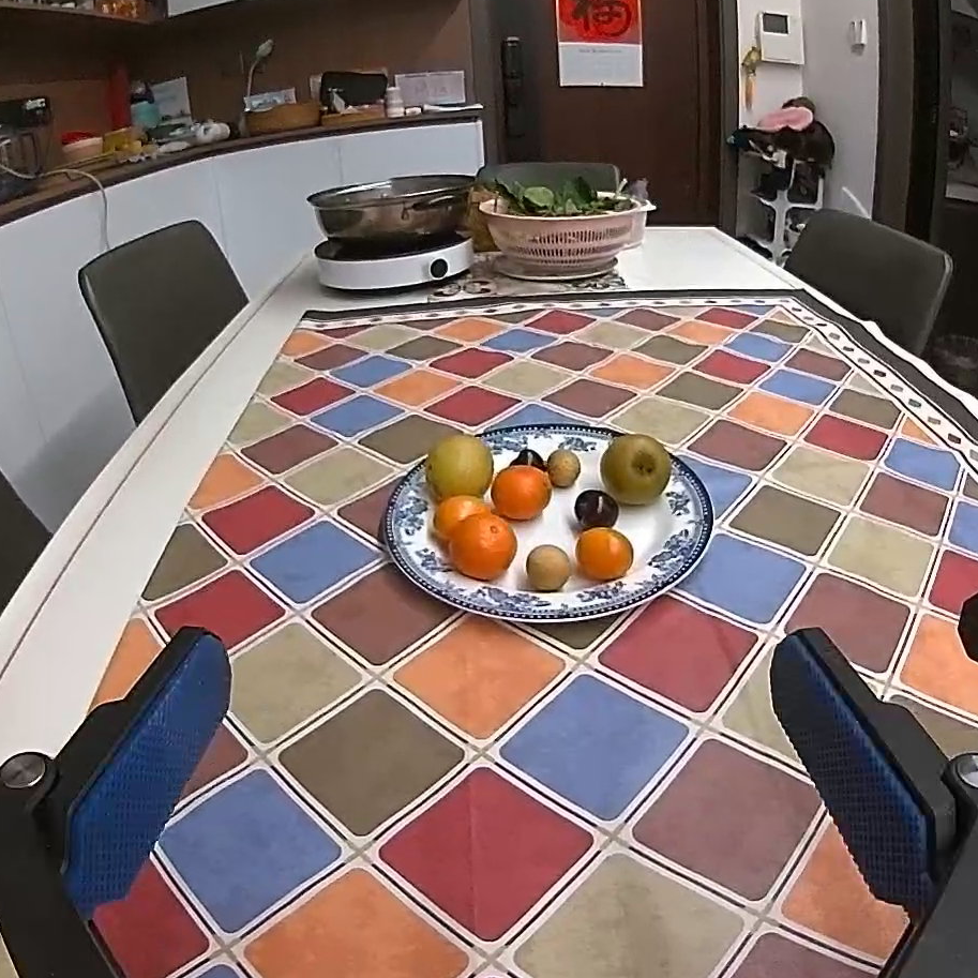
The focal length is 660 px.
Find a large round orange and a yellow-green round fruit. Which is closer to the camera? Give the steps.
Large round orange: pixel (481, 547), depth ~ 37.9 cm
Yellow-green round fruit: pixel (456, 469), depth ~ 43.6 cm
Depths: 37.9 < 43.6
Closer to the camera: large round orange
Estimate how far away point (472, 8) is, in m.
1.907
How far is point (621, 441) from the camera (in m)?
0.439
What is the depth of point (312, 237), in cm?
201.6
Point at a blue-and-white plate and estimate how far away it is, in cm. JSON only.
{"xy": [671, 532], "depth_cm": 40.9}
